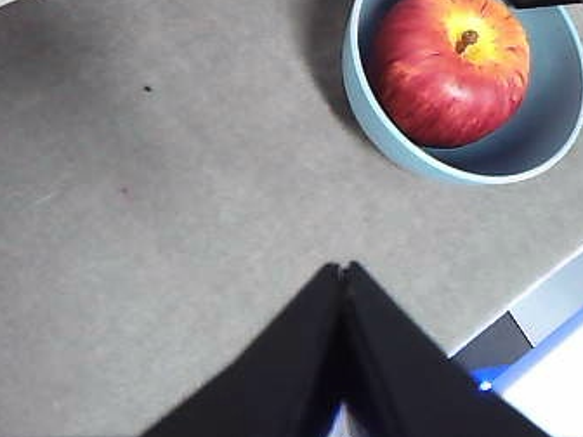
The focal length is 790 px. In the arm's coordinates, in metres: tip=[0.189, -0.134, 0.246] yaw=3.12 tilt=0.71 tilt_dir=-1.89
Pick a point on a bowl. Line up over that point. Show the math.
Bowl: at (538, 136)
Going straight down, the gripper lands at: (207, 364)
Gap right in the picture ≈ 0.149 m
Gap up in the picture ≈ 0.104 m
Picture right, in the arm's axes = (cos(yaw), sin(yaw)) = (cos(3.12), sin(3.12)) = (-1.000, 0.022)
Picture up, in the arm's axes = (-sin(yaw), cos(yaw)) = (-0.022, -1.000)
Move = gap right · picture right + gap up · picture up = 0.149 · (-1.000, 0.022) + 0.104 · (-0.022, -1.000) = (-0.151, -0.101) m
Target = tip + move = (0.189, -0.134) + (-0.151, -0.101) = (0.038, -0.235) m
Distance to move = √((-0.151)² + (-0.101)²) = 0.182 m
Lined up already (within 0.02 m)? 0.182 ≥ 0.02, so no
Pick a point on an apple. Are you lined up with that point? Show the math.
Apple: at (450, 68)
Going straight down, the gripper lands at: (207, 364)
Gap right in the picture ≈ 0.093 m
Gap up in the picture ≈ 0.123 m
Picture right, in the arm's axes = (cos(yaw), sin(yaw)) = (cos(3.12), sin(3.12)) = (-1.000, 0.022)
Picture up, in the arm's axes = (-sin(yaw), cos(yaw)) = (-0.022, -1.000)
Move = gap right · picture right + gap up · picture up = 0.093 · (-1.000, 0.022) + 0.123 · (-0.022, -1.000) = (-0.096, -0.121) m
Target = tip + move = (0.189, -0.134) + (-0.096, -0.121) = (0.093, -0.255) m
Distance to move = √((-0.096)² + (-0.121)²) = 0.154 m
Lined up (within 0.02 m)? 0.154 ≥ 0.02, so no
